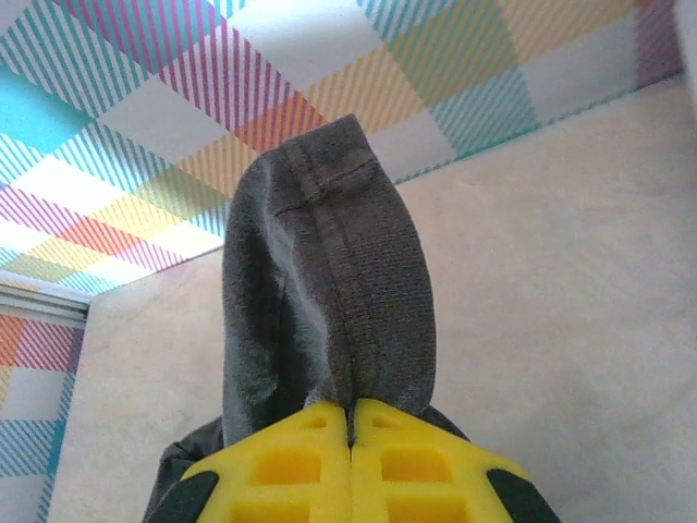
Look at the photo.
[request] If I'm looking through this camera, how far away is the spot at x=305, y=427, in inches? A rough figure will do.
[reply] The spot at x=305, y=427 sits about 3 in away.
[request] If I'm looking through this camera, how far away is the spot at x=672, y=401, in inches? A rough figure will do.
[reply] The spot at x=672, y=401 sits about 12 in away.
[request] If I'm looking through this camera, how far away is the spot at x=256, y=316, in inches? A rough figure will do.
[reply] The spot at x=256, y=316 sits about 5 in away.
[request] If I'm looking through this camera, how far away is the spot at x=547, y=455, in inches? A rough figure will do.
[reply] The spot at x=547, y=455 sits about 13 in away.
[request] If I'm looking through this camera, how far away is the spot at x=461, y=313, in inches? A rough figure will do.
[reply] The spot at x=461, y=313 sits about 16 in away.
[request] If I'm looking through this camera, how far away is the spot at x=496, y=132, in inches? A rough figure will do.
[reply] The spot at x=496, y=132 sits about 18 in away.
